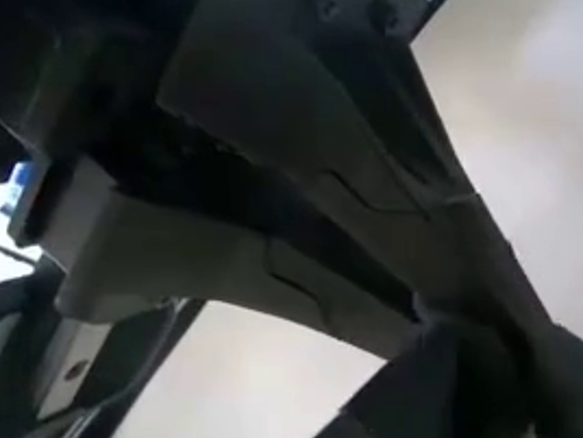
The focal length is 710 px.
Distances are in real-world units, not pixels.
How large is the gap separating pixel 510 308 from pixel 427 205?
0.020 meters

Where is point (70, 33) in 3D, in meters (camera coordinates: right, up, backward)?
(-0.032, 0.028, -0.115)

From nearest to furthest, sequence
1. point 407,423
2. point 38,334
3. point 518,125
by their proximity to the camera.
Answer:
point 407,423 → point 38,334 → point 518,125

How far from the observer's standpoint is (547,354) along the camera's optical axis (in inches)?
3.50

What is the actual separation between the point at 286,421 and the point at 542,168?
179 mm

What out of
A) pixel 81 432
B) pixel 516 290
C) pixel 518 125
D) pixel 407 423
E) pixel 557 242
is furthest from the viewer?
pixel 81 432

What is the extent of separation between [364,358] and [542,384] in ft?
0.814

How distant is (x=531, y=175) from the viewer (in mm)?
295

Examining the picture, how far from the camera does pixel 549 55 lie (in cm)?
32.6

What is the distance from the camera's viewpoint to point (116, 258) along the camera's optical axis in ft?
0.395

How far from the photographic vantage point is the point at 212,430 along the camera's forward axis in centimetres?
41.7

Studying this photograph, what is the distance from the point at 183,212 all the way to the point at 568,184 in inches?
8.00

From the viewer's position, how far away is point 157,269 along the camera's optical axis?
4.80 inches

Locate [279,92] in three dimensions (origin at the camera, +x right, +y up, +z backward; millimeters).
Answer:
(-1, 19, -108)

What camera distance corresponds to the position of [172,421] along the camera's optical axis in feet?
1.528

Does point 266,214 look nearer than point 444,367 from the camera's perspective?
No

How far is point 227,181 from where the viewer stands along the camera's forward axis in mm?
125

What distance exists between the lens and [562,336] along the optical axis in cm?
9.5

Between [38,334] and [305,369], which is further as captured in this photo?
[305,369]

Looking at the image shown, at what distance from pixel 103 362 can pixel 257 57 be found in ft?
0.290

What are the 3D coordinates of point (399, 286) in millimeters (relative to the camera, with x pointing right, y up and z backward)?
(18, -11, -117)

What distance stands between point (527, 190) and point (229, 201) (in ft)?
0.668

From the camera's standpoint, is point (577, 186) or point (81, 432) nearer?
point (577, 186)
